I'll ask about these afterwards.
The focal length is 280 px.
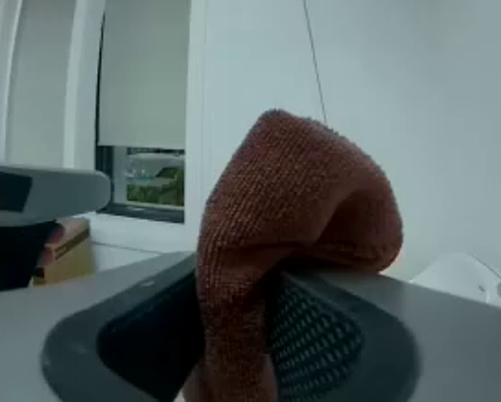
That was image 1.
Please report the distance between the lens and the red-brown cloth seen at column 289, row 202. 0.08 m.
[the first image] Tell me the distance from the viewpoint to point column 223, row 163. 1.64 m.
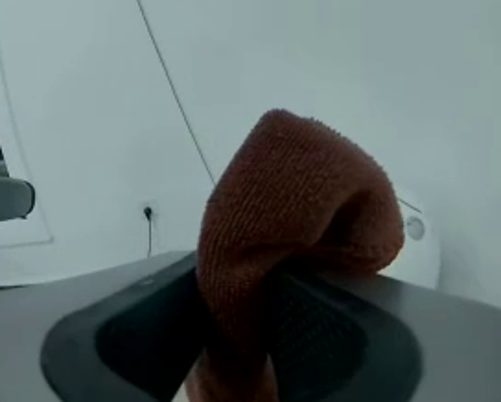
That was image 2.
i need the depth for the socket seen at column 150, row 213 1.29 m.
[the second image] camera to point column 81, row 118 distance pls 1.06 m.
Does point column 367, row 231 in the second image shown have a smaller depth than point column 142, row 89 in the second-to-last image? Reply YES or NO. YES.
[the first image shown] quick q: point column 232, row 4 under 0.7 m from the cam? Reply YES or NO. NO.
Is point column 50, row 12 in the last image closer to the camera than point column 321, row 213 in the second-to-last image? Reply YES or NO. NO.
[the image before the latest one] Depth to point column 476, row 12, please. 0.96 m.
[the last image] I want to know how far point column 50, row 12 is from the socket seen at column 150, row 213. 1.02 m.
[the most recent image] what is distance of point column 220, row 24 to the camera 1.01 m.
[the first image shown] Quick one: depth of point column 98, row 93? 1.76 m.
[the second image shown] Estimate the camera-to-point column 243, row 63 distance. 1.09 m.
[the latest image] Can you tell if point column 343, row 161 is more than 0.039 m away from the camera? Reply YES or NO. YES.
